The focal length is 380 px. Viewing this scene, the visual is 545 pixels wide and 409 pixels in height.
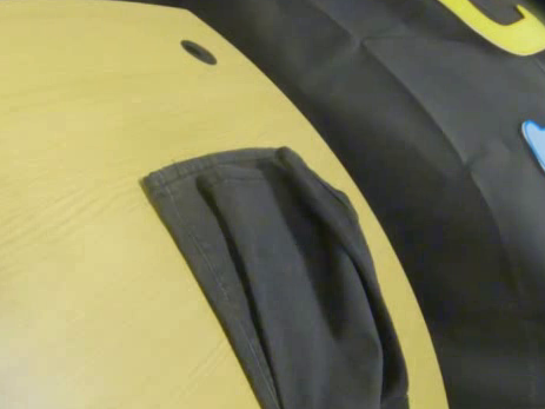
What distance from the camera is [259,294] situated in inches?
10.50

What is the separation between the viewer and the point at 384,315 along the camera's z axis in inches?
12.91

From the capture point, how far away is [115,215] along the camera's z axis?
0.221 meters

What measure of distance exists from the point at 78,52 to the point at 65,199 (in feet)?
0.643

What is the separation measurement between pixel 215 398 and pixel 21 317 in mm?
134

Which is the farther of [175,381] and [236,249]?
[236,249]

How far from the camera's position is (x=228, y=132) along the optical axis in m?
0.381

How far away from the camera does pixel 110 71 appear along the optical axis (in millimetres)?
308

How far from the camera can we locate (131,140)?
0.270 m

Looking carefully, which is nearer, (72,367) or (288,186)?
(72,367)

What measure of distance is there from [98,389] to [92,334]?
0.034 metres

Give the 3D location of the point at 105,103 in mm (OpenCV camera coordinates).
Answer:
(-123, -98, 276)

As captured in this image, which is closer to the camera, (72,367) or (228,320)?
(72,367)

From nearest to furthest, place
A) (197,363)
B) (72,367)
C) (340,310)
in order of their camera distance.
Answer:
(72,367) → (197,363) → (340,310)

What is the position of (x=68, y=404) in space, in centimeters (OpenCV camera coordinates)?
(-9.1, 10.8, 13.5)

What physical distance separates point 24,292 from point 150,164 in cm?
14.9

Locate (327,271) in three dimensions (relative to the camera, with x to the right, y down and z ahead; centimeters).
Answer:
(5.0, 6.2, 32.8)

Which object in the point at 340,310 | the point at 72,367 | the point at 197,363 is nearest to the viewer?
the point at 72,367

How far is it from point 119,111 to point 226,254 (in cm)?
15.4

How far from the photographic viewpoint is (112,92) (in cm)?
29.1

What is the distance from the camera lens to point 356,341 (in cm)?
31.0

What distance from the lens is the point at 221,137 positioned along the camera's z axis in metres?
0.365

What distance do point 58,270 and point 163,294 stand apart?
6.9cm
